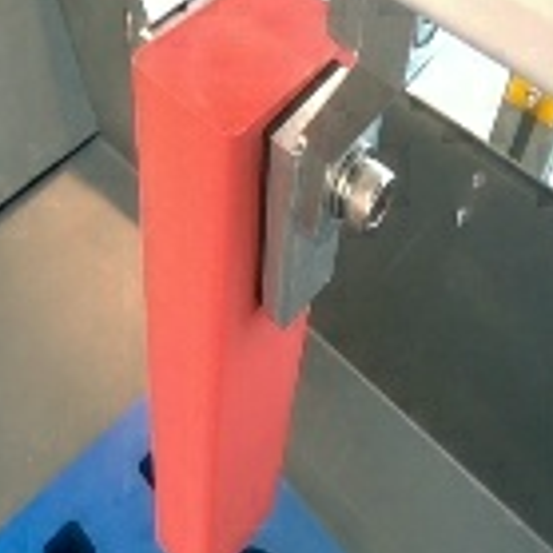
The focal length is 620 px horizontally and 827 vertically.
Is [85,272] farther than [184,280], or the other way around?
[85,272]

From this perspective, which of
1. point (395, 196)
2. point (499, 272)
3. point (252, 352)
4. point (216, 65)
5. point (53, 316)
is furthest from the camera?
point (53, 316)

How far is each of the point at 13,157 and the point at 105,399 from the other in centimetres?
19.8

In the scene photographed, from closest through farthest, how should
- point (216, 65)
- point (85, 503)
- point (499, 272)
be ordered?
point (216, 65) < point (85, 503) < point (499, 272)

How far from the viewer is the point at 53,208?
20.44 inches

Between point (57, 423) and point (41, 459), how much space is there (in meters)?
0.023

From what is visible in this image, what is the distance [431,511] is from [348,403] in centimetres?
8.0

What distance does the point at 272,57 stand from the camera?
12.6cm

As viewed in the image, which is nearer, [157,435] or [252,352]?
[252,352]

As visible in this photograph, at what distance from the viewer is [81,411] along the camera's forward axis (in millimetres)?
420

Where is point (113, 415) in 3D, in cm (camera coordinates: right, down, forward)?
(-11.4, 7.3, 42.1)

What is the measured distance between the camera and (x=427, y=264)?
0.414 metres

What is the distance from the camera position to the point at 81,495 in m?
0.335

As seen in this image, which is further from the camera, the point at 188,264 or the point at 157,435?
the point at 157,435

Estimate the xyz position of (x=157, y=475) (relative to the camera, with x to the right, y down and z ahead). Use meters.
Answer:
(-0.038, 0.047, 0.191)

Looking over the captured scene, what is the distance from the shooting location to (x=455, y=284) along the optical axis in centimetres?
40.5

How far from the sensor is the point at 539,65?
0.246 ft

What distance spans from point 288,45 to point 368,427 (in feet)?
1.119

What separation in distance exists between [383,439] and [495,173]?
0.152 m

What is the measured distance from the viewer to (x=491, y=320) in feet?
1.301

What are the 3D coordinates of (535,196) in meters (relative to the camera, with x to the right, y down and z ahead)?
(0.142, -0.032, 0.365)

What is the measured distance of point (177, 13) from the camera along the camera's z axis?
0.133m

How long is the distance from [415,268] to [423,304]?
0.019 m
